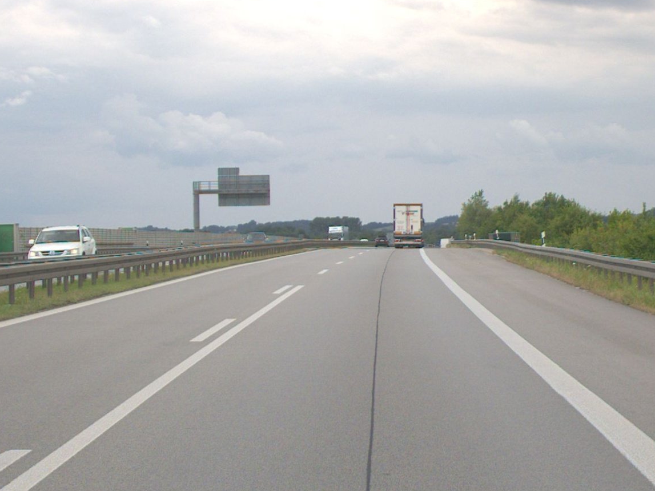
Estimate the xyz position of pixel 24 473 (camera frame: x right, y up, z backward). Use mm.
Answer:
(-1826, -1364, -11868)

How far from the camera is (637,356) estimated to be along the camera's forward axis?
22.4 metres

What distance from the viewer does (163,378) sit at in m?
18.6

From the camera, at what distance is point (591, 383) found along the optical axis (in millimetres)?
18576

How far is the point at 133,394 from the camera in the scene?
16995mm

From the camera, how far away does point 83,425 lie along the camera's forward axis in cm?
1455

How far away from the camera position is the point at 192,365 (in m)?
20.5

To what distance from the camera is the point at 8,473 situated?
11.8m

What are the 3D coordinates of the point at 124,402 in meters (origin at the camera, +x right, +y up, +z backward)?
(-1.69, -1.30, -16.35)

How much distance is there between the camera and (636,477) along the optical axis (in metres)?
11.6

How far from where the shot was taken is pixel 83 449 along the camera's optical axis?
43.1 feet
